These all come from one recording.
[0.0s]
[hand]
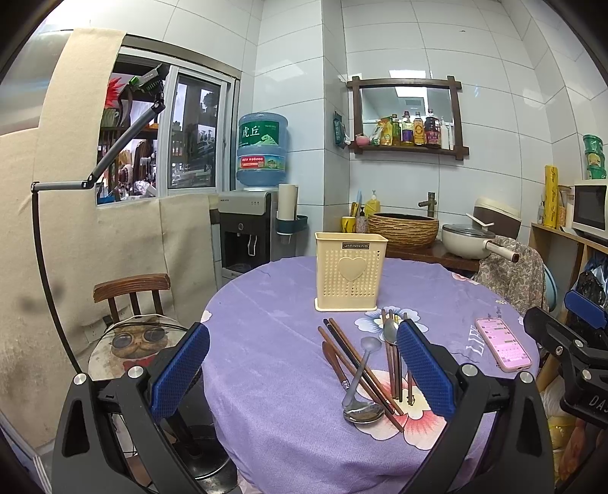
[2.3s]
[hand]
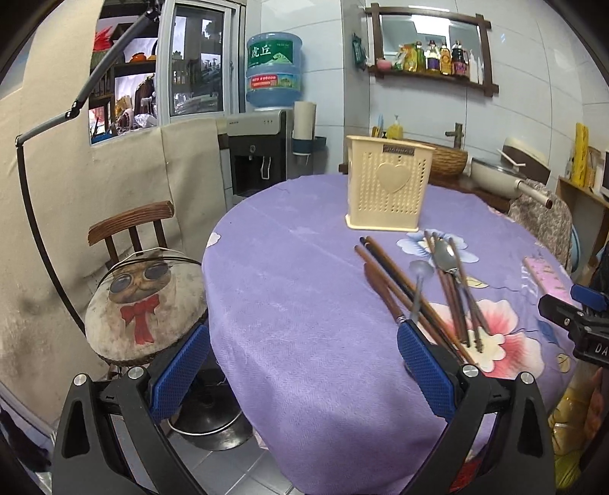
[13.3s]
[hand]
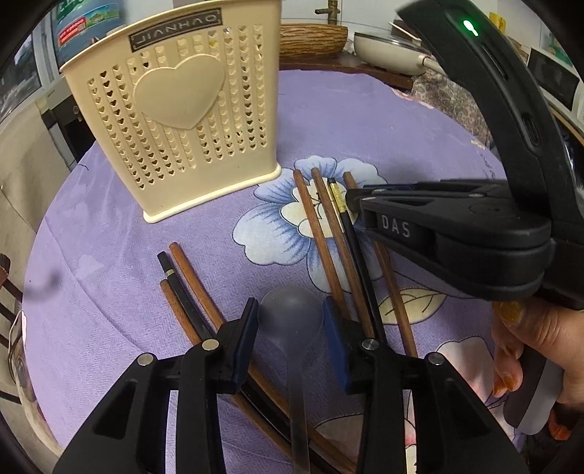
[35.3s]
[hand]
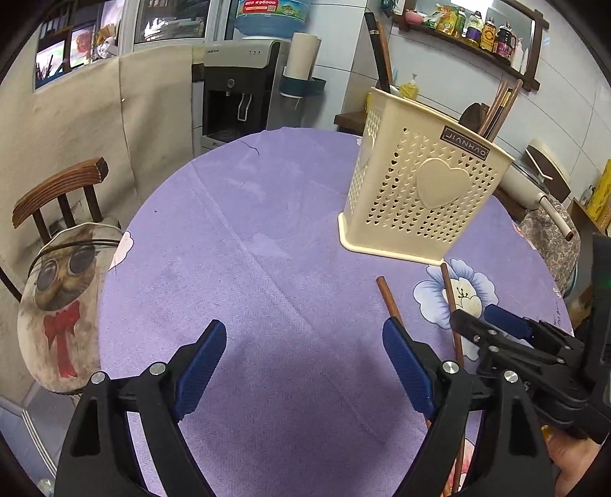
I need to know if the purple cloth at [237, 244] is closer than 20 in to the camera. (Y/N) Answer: Y
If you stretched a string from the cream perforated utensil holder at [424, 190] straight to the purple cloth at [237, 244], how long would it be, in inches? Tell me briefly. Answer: About 6.9 in apart.
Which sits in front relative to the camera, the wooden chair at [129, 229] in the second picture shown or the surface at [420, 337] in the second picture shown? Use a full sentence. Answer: The surface at [420, 337] in the second picture shown is nearer the lens.
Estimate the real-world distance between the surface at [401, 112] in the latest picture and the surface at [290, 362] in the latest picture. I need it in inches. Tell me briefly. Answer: The distance is about 7.5 in.
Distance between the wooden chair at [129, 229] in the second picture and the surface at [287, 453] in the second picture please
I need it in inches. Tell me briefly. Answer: ~24.4 in
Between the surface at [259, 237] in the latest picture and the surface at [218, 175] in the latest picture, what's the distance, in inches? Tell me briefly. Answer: It's about 5.3 in.
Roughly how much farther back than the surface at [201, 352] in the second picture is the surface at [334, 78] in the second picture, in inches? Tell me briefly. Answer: Something like 29.6 in.
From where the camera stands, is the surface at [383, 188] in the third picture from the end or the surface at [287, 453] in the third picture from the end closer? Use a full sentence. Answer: The surface at [287, 453] in the third picture from the end is closer to the camera.
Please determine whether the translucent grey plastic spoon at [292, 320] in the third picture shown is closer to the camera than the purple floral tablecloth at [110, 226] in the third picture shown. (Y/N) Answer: Y
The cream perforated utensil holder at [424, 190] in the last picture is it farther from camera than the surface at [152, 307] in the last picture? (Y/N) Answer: Y
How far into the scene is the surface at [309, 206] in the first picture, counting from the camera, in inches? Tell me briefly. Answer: 48.0 in from the camera.
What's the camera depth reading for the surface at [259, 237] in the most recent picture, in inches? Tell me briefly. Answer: About 8.9 in.
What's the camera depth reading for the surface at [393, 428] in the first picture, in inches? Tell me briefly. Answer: 7.6 in.
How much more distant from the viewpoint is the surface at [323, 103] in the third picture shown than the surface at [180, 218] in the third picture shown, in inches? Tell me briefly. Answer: 4.8 in more distance.
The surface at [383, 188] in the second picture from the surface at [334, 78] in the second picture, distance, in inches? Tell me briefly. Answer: roughly 34.3 in
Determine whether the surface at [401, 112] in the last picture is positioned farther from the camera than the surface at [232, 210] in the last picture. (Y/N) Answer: N
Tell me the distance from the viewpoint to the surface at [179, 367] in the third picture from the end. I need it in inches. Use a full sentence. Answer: The surface at [179, 367] in the third picture from the end sits about 2.9 in away.
